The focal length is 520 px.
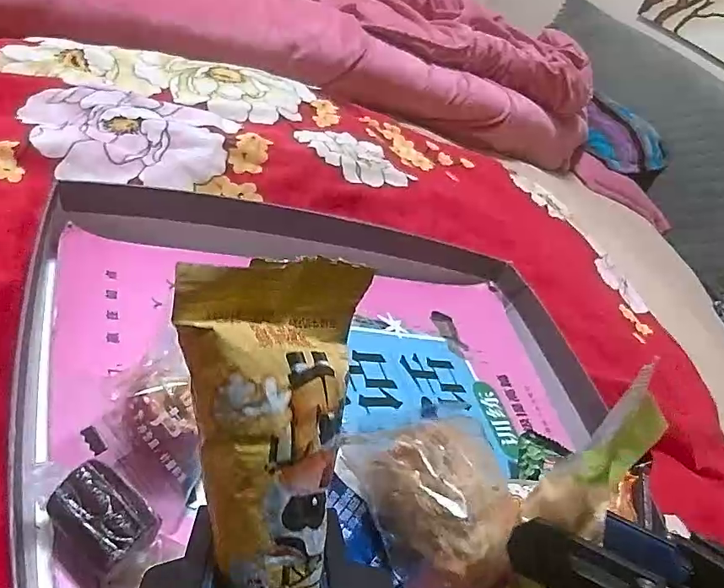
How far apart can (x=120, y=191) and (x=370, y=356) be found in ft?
0.49

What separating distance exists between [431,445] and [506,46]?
36.56 inches

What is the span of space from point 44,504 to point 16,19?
50.5 centimetres

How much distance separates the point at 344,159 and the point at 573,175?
106.5cm

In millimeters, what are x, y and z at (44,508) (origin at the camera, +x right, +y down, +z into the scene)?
(-98, 64, 129)

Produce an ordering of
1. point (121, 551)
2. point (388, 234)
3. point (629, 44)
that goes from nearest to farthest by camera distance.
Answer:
point (121, 551), point (388, 234), point (629, 44)

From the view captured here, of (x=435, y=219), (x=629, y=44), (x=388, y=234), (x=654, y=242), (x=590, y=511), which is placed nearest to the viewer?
(x=590, y=511)

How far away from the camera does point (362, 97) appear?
2.180ft

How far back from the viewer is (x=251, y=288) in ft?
0.25

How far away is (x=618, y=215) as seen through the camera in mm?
1153

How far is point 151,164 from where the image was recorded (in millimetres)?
310

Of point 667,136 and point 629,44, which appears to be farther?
point 629,44

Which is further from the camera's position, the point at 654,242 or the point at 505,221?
the point at 654,242

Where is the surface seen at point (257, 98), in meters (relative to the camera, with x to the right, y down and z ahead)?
(-0.089, -0.184, 0.453)

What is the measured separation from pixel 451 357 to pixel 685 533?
0.20 metres

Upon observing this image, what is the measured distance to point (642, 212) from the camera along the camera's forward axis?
140.2 cm

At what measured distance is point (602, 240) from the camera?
80.2 cm

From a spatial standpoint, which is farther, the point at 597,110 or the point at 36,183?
the point at 597,110

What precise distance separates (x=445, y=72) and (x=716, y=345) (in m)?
0.65

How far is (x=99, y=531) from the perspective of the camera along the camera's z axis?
116 millimetres

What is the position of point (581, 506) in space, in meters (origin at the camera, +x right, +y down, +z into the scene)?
(0.073, 0.064, 0.147)

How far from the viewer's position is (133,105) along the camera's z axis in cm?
33.8

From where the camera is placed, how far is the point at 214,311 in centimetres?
7.6
